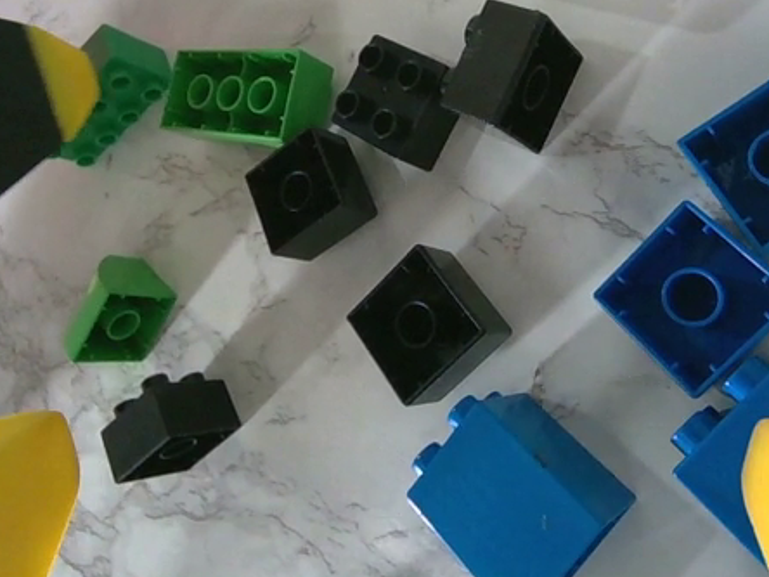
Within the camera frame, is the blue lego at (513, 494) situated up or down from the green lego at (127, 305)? down
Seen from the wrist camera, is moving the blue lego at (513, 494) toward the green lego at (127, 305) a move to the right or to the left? left
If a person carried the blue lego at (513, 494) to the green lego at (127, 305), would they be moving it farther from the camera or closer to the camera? farther
